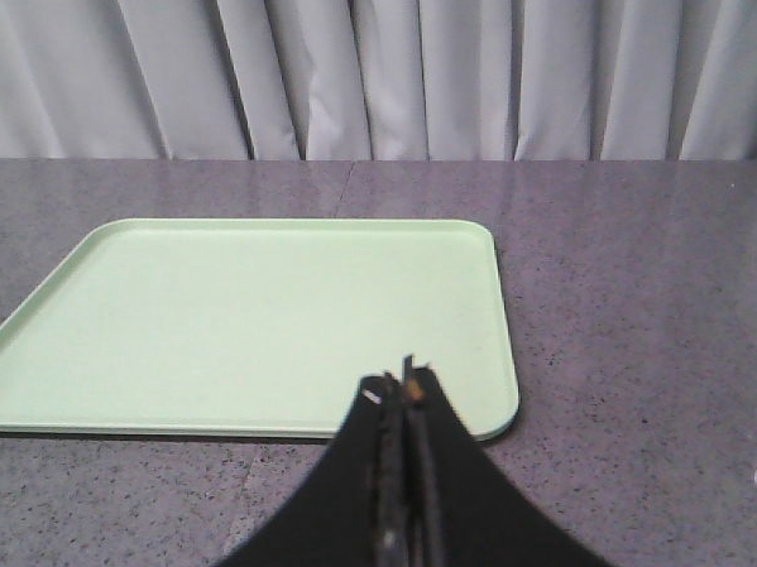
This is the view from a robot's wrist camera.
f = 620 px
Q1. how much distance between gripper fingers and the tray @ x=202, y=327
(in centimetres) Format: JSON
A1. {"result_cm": 38.6}

